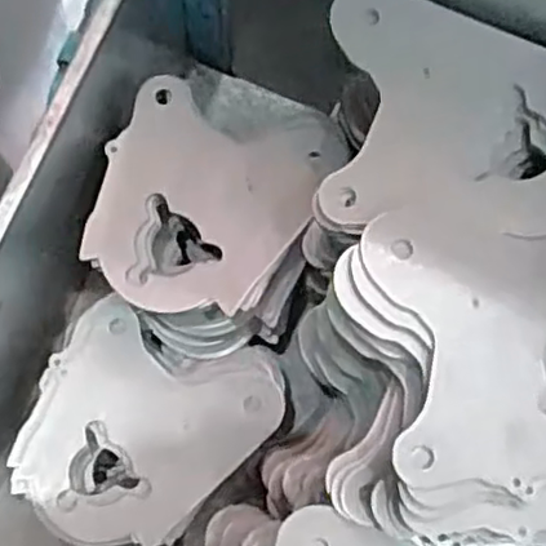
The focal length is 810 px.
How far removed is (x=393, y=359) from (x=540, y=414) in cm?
7.5

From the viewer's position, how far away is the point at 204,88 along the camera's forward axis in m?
0.65

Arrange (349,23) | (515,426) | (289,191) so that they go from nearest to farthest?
(515,426)
(349,23)
(289,191)

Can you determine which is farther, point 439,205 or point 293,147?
point 293,147

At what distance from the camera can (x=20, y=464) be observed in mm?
491

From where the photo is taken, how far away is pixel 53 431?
49.8 centimetres

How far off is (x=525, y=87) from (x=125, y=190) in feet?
0.76

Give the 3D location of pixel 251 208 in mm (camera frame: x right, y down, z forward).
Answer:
(-13, -39, 487)

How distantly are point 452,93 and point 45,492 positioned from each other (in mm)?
334

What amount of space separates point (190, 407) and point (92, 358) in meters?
0.07

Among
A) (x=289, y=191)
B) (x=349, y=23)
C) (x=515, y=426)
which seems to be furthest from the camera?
(x=289, y=191)

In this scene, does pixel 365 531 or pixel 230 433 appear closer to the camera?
pixel 365 531

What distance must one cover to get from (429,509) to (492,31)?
10.19 inches

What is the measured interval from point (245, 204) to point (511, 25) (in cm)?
17.9

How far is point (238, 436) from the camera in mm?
510

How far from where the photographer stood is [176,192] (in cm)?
48.4

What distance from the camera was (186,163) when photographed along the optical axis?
0.49m

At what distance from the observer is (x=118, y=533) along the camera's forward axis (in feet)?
1.59

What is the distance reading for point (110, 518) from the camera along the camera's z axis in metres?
0.49

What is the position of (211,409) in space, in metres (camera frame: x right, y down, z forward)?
(-0.040, 0.087, 0.514)

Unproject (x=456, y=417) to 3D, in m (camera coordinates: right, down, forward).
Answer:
(0.087, 0.069, 0.389)

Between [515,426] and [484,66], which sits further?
[484,66]

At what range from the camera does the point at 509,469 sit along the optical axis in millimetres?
385
